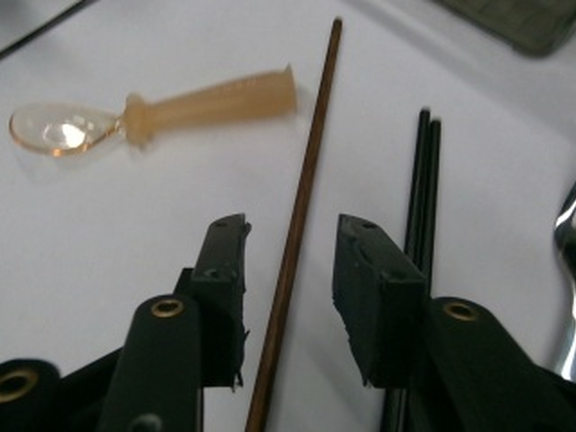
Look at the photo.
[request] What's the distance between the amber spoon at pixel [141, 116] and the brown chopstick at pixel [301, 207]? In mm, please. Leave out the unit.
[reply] 84
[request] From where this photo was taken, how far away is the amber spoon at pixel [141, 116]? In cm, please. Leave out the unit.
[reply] 17.2
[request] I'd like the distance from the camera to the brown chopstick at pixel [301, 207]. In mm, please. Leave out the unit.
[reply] 159
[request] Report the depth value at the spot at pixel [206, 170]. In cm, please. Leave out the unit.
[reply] 17.0
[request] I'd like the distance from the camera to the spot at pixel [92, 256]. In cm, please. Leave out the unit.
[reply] 15.4
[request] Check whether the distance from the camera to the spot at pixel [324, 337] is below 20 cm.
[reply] Yes.
